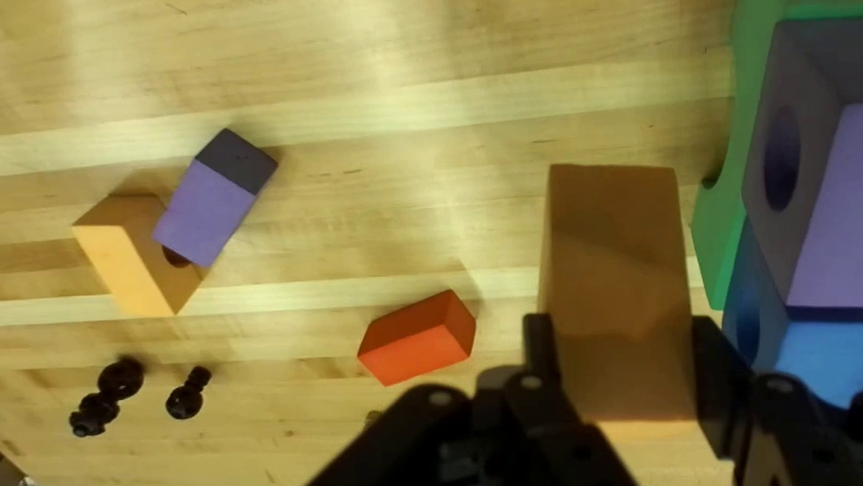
Operator: Should I tell a person facing the camera to turn to their right from the light-orange block at 416,340 to find the blue block at 810,343?
Robot: No.
Operator: If your gaze crosses the photo side to side and lands on the light-orange block at 416,340 earlier than the blue block at 810,343, which edge is it heading toward, left or right?
Robot: Right.
Operator: If the camera were focused on the light-orange block at 416,340, would switching to the blue block at 810,343 mean focusing farther away?
Robot: No.
Operator: If pixel size alone were used to judge real size, would that method overestimate or underestimate the blue block at 810,343 relative to the light-orange block at 416,340?
Robot: Overestimate.
